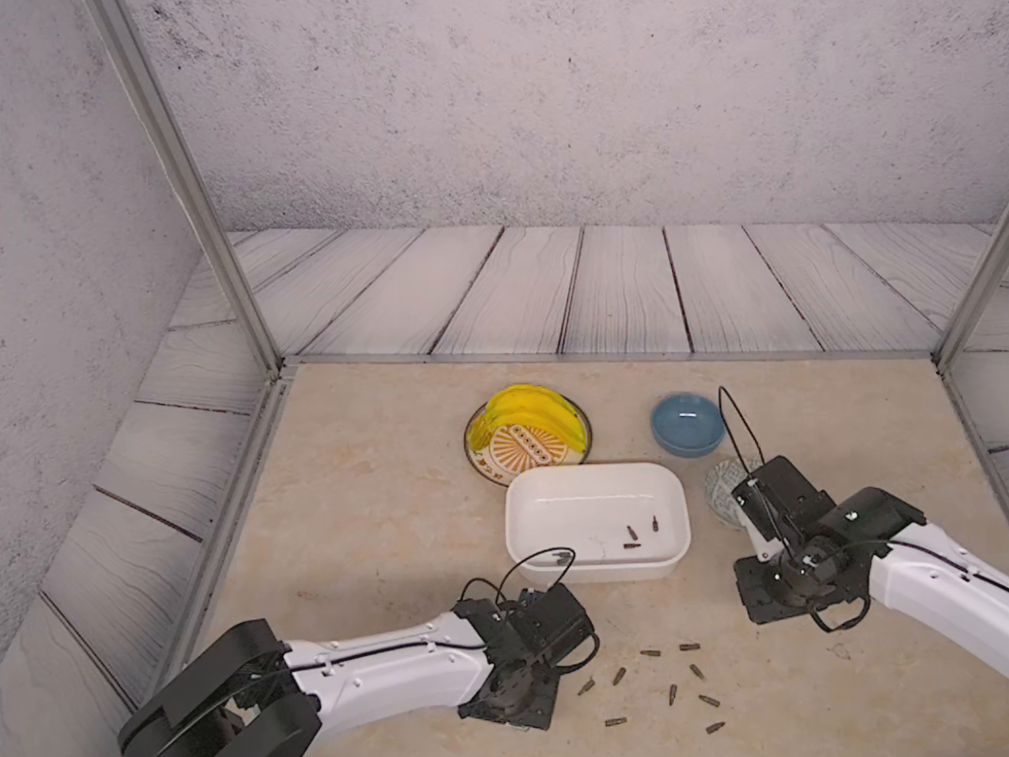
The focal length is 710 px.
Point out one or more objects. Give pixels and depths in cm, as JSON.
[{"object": "blue ceramic bowl", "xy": [687, 427], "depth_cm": 111.3}, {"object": "yellow banana bunch", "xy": [519, 404], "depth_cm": 109.3}]
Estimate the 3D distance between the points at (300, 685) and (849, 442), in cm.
90.6
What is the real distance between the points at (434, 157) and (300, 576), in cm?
60.8
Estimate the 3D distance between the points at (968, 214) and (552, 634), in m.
0.879
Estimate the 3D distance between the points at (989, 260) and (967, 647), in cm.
80.0
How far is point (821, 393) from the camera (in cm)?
118.5
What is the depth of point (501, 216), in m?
1.066
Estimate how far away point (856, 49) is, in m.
0.886
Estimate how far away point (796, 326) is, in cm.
122.9
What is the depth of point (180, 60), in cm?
89.2
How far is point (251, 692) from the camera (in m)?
0.491
